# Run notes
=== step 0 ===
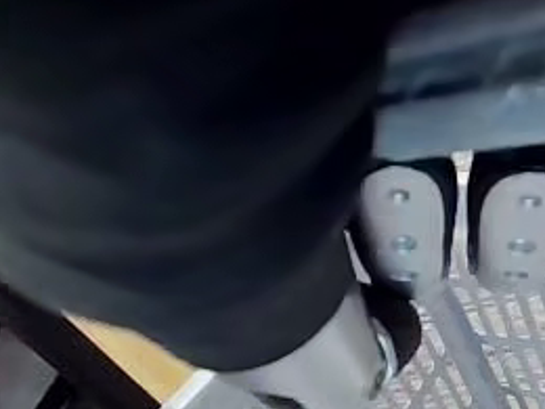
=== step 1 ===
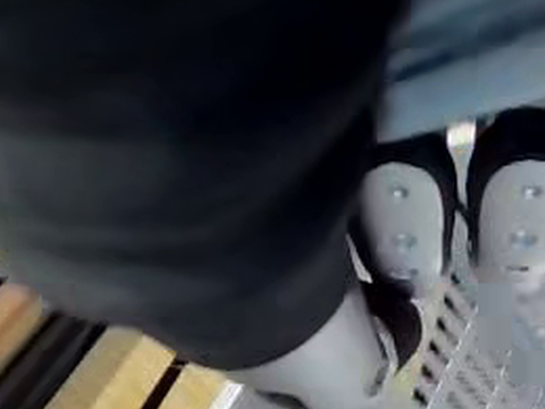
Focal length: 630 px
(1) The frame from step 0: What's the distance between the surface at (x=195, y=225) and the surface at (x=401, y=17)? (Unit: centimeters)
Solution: Approximately 2.9 cm.
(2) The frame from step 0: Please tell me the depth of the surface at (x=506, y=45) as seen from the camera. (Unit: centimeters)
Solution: 6.1 cm.
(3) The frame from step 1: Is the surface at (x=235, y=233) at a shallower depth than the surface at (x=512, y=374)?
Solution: yes
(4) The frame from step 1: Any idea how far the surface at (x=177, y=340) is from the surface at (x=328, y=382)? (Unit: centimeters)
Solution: Roughly 2.6 cm in a straight line.
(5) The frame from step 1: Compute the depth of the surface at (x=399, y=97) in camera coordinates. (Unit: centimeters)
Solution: Close to 6.9 cm.
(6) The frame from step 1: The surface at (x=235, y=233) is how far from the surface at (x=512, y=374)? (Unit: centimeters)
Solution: About 31.6 cm.
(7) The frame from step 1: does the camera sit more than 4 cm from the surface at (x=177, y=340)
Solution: yes
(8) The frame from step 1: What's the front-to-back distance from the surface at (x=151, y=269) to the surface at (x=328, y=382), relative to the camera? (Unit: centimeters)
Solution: By about 2.6 cm.
